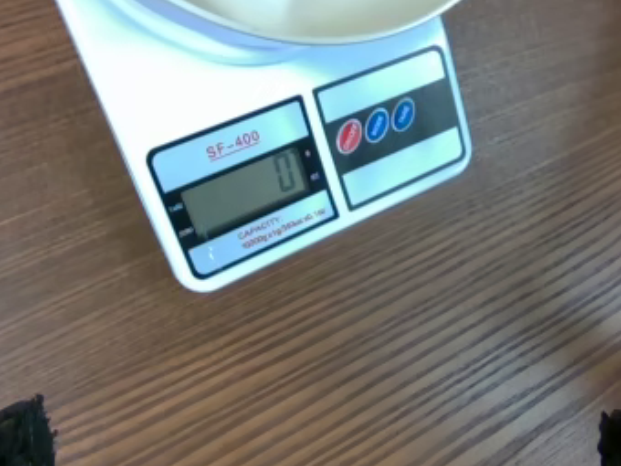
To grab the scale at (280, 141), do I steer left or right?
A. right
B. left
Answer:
B
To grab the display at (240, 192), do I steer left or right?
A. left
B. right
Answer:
A
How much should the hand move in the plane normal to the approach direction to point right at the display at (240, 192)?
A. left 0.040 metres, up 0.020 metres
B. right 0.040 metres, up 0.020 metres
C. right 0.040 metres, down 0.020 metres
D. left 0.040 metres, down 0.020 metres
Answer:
D
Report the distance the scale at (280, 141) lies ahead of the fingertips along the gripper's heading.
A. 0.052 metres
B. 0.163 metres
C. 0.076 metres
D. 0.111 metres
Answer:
B
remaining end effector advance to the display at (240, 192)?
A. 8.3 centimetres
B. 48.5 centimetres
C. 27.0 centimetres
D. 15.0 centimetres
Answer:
D
